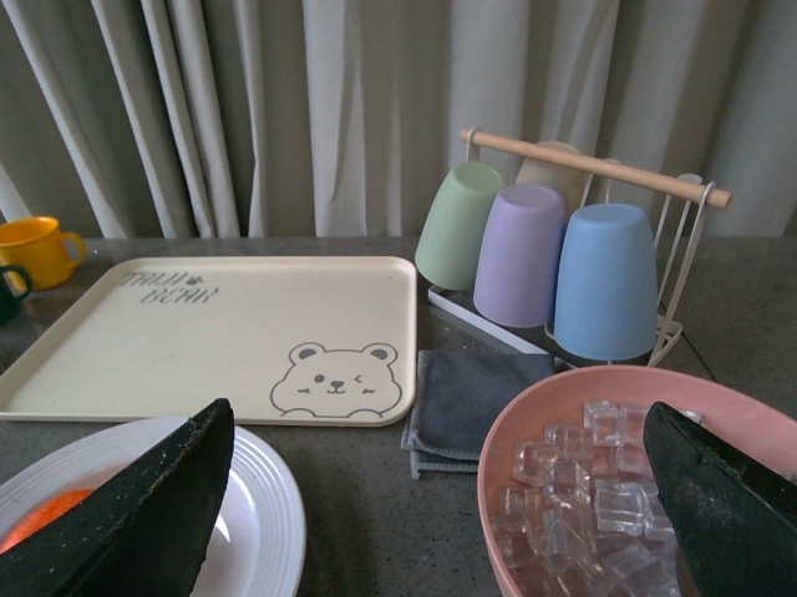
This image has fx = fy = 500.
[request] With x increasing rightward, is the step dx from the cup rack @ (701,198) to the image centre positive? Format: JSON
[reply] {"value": "no"}
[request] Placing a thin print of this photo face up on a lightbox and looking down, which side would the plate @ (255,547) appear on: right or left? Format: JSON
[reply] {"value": "left"}
